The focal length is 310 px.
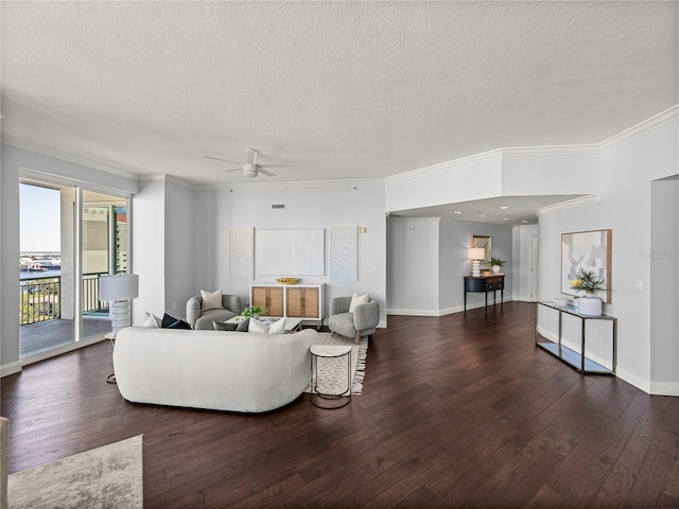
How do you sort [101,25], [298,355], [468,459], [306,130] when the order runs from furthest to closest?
[306,130] → [298,355] → [468,459] → [101,25]

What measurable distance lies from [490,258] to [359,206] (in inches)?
165

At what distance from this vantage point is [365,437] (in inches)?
97.0

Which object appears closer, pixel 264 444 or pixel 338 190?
pixel 264 444

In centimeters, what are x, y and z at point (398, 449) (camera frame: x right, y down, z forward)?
(44, 147, 232)

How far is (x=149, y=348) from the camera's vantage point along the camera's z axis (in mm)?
2857

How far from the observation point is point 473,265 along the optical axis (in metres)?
7.48

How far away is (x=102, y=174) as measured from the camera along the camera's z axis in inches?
194

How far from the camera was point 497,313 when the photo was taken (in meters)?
7.04

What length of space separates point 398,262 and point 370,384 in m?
3.99

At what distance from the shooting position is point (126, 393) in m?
2.97

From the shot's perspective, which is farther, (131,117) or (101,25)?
(131,117)

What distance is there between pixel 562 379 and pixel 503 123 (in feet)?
9.73

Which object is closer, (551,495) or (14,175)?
(551,495)

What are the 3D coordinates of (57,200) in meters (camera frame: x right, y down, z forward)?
(-4.15, -0.79, 4.53)

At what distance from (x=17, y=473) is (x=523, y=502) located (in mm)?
3284

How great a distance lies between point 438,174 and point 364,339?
296cm

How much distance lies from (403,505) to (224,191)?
5993mm

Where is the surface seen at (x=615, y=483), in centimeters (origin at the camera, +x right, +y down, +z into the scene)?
(179, 148, 199)

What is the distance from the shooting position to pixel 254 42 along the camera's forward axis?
199cm

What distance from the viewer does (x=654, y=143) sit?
313 cm

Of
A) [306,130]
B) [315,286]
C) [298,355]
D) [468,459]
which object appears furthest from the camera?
[315,286]

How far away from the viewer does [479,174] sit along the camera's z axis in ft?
14.2
